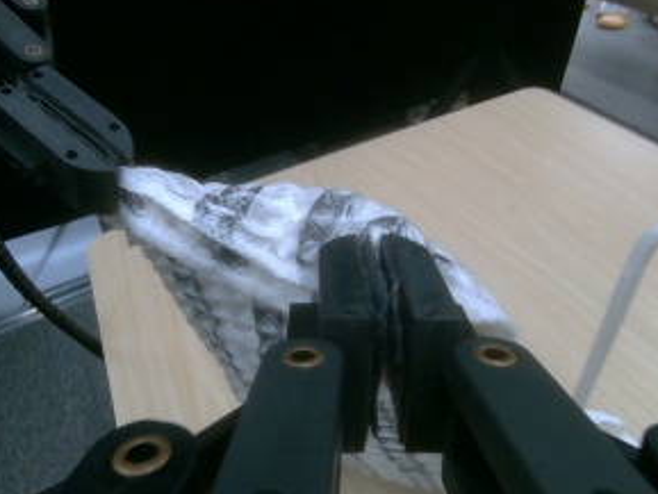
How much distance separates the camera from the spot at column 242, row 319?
138 mm.

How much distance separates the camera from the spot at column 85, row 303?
1271 mm.

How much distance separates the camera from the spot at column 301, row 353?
71 mm.

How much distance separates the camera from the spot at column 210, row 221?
129 mm.

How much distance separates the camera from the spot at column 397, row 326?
84 mm.

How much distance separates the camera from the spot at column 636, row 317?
377 mm.

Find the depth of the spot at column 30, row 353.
1166 mm.

